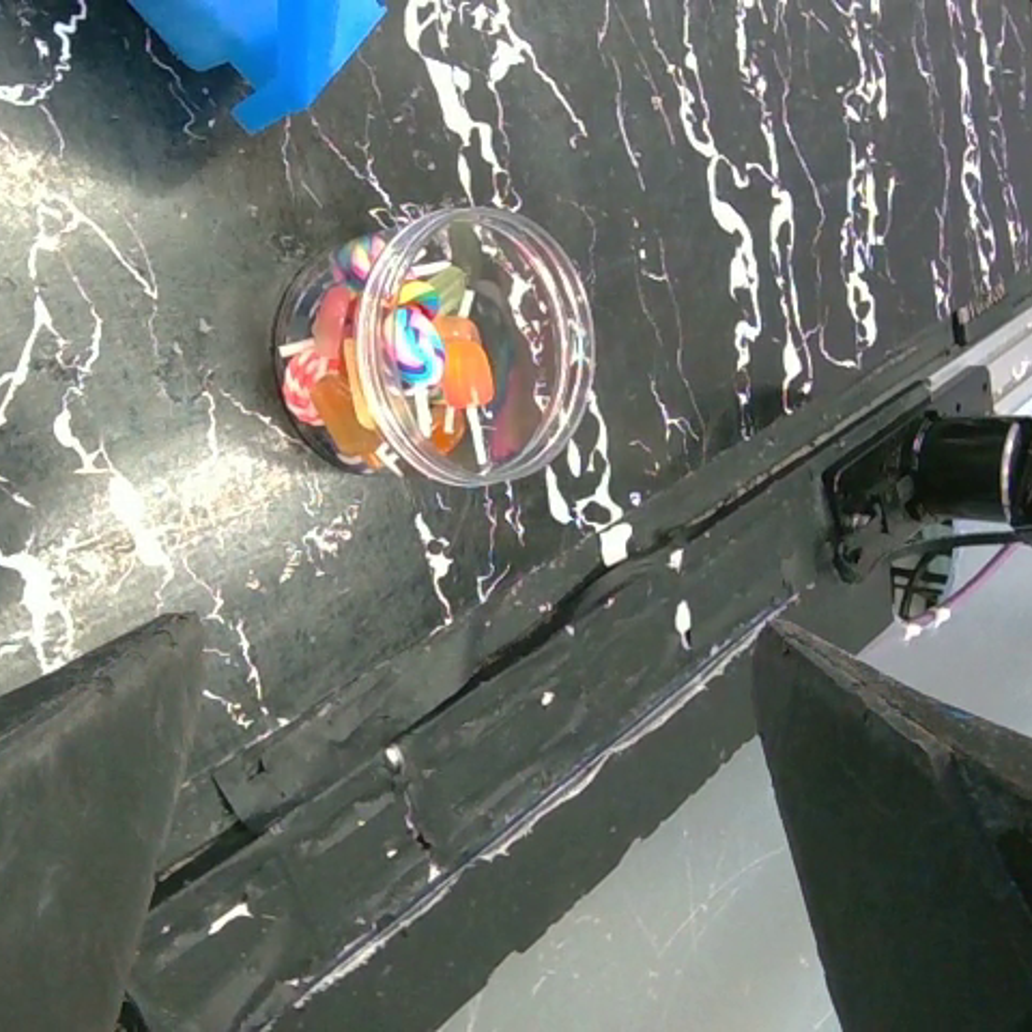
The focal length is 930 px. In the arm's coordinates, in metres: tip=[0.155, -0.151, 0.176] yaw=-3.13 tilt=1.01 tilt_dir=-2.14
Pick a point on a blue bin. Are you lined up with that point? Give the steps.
Blue bin: at (280, 44)
Going straight down, the gripper lands at: (119, 547)
Offset right in the picture: about 0.022 m
Offset up in the picture: about 0.129 m
Picture right, in the arm's axes = (cos(yaw), sin(yaw)) = (cos(-3.13), sin(-3.13)) = (-1.000, -0.012)
Picture up, in the arm's axes = (-sin(yaw), cos(yaw)) = (0.012, -1.000)
Move = offset right * picture right + offset up * picture up = 0.022 * (-1.000, -0.012) + 0.129 * (0.012, -1.000) = (-0.020, -0.129) m
New position = tip + move = (0.155, -0.151) + (-0.020, -0.129) = (0.135, -0.280) m
Distance to move = sqrt((-0.020)^2 + (-0.129)^2) = 0.131 m
Lined up (within 0.02 m)? 0.131 >= 0.02, so no
